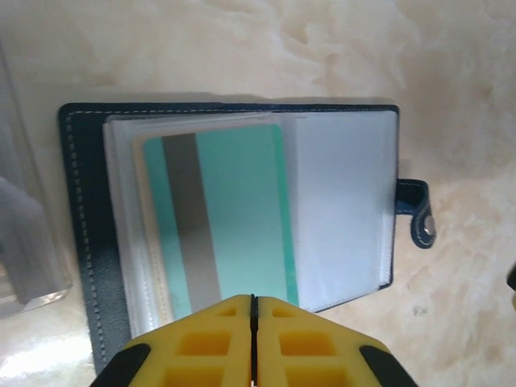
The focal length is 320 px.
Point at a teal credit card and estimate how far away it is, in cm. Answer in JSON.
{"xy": [218, 181], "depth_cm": 12.4}
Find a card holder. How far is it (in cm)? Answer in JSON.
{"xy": [81, 120], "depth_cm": 10.4}
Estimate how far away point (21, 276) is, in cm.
10.6
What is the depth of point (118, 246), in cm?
11.4
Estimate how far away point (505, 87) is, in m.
0.220
